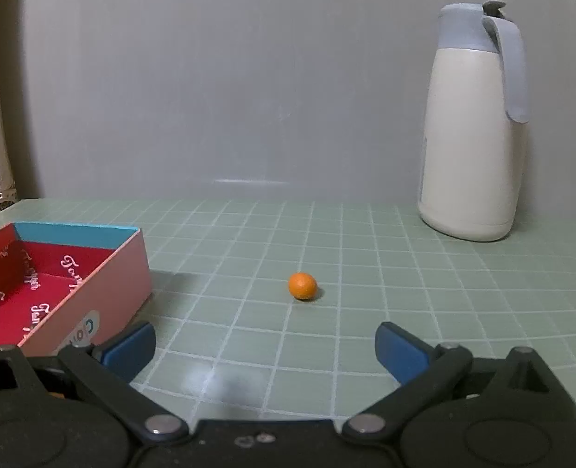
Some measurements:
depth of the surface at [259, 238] Approximately 366 mm
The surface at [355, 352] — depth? Approximately 209 mm
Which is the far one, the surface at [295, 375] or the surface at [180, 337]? The surface at [180, 337]
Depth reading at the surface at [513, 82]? Approximately 240 mm
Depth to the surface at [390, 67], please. Approximately 412 mm
